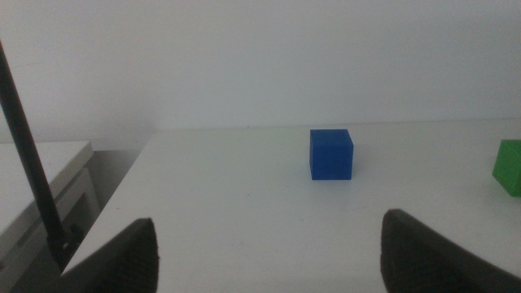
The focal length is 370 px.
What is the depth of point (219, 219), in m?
0.424
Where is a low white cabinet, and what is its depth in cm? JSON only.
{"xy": [18, 181], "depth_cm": 53.7}
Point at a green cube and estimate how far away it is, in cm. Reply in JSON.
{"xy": [508, 166], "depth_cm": 43.3}
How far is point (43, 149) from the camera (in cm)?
62.6
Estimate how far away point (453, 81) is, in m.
0.598
